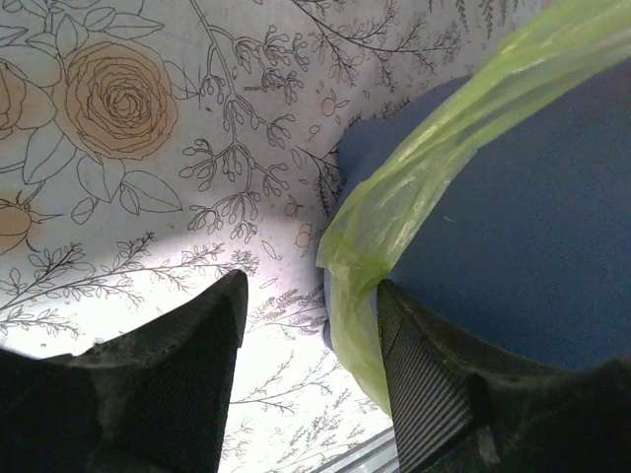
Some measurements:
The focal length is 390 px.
**Question:** Between the spot at pixel 385,263 and the blue-grey bin @ 513,246, what's the distance, in mm?
**Answer:** Roughly 46 mm.

**Question:** Tell me which of the blue-grey bin @ 513,246 and the spot at pixel 418,453 sits nearer to the lens.
**Answer:** The spot at pixel 418,453 is closer.

**Question:** What's the camera depth reading for the spot at pixel 85,192, in mm?
**Answer:** That's 135 mm.

**Question:** Let me know the depth of the spot at pixel 592,32. Use mm.
**Answer:** That's 106 mm.

**Question:** Farther one, the spot at pixel 385,263 or the spot at pixel 467,121?
**Answer:** The spot at pixel 385,263 is further away.

**Question:** How far would I have to move to get from the spot at pixel 85,192 to the spot at pixel 78,22 in a straight line, in mm?
**Answer:** About 55 mm apart.

**Question:** What is the depth value of the spot at pixel 116,73, in mm?
**Answer:** 130 mm from the camera.

**Question:** How much distance separates the camera from the spot at pixel 78,22, in mm?
**Answer:** That's 120 mm.

